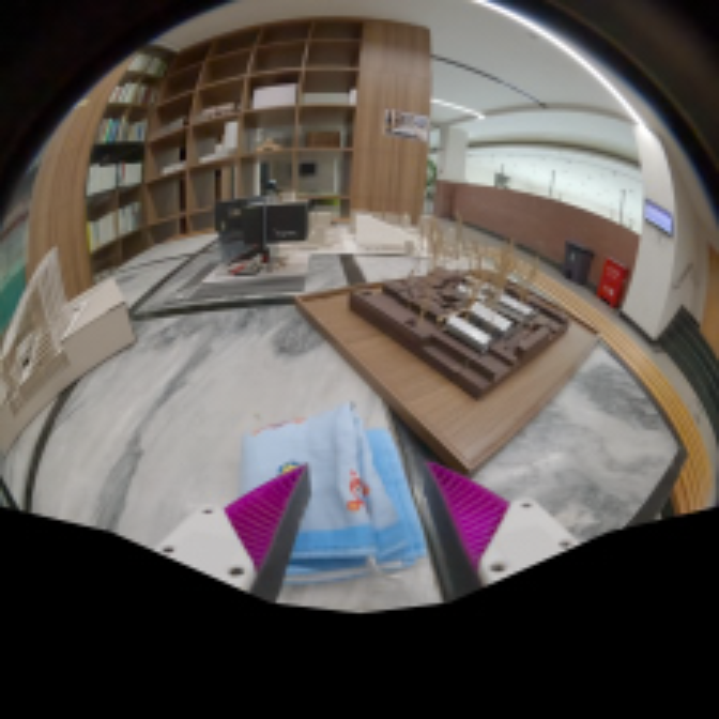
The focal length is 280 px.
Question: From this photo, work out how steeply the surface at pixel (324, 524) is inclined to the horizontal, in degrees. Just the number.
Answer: 10

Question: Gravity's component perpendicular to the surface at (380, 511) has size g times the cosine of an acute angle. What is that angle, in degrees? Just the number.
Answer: 14

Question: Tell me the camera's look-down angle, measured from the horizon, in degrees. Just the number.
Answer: 36

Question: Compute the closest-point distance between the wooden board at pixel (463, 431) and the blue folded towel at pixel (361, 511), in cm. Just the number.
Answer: 4.0

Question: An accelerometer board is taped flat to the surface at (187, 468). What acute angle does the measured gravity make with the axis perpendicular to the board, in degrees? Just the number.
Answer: 0

